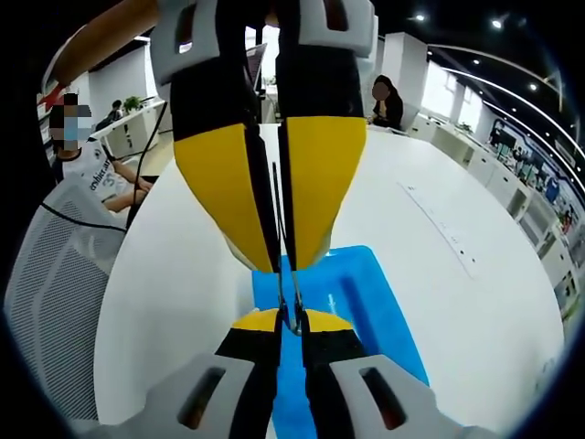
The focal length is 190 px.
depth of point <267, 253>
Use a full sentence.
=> Looking through the camera, point <267, 253> is about 0.060 meters away.
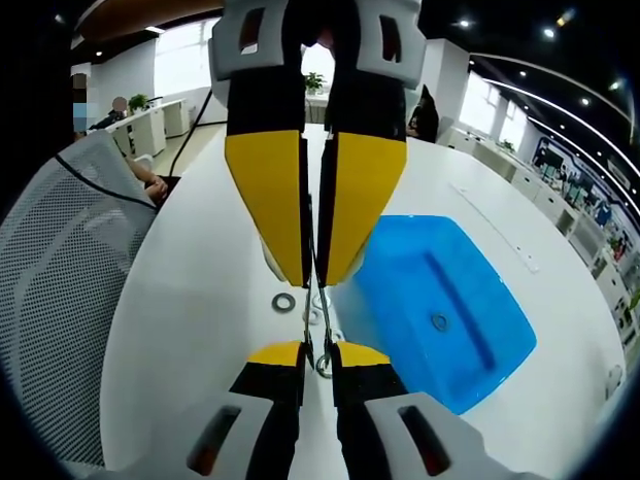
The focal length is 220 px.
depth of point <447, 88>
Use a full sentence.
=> Looking through the camera, point <447, 88> is about 2.890 meters away.
